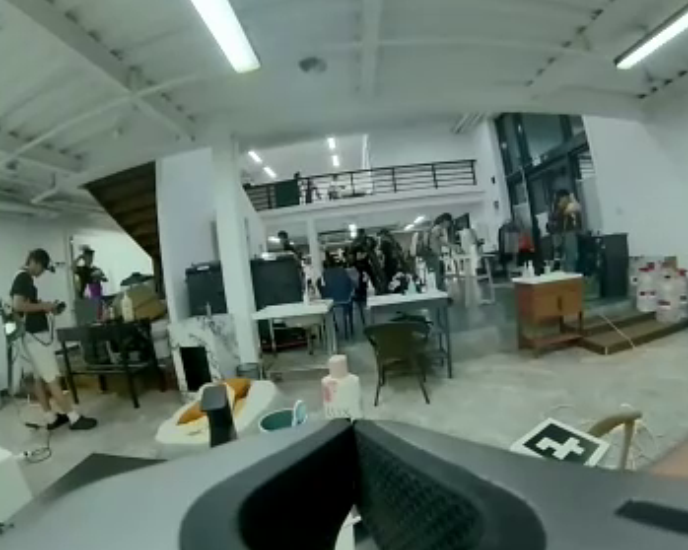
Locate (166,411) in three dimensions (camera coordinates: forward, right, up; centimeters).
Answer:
(253.1, -173.4, -132.5)

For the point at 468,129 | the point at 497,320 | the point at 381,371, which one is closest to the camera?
the point at 381,371

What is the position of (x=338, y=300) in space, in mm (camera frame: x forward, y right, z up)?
(3542, -72, -306)

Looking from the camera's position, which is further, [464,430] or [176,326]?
[176,326]

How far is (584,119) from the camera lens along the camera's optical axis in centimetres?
401.1

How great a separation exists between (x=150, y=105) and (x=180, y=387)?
2600 mm

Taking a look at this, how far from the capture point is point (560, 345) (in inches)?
110.71

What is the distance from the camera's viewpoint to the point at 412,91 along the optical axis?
283.7 centimetres

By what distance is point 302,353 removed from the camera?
3021 millimetres

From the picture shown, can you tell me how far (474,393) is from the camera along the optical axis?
7.483 ft

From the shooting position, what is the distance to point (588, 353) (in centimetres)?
243.4

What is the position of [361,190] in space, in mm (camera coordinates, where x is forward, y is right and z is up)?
(4580, 275, 1333)

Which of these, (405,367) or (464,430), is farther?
(405,367)

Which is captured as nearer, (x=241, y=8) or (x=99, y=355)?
(x=241, y=8)

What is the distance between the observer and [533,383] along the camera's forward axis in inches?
86.88

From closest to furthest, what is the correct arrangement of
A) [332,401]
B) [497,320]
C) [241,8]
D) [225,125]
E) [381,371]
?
[332,401]
[241,8]
[381,371]
[225,125]
[497,320]

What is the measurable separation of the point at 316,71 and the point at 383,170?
274.7 centimetres

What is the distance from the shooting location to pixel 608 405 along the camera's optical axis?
1.586m

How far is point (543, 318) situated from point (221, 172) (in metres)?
3.591

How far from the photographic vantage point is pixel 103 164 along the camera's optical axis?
293.4 centimetres

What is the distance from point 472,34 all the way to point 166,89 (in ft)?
8.993

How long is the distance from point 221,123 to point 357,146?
7.357 feet

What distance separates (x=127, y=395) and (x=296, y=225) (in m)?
3.320
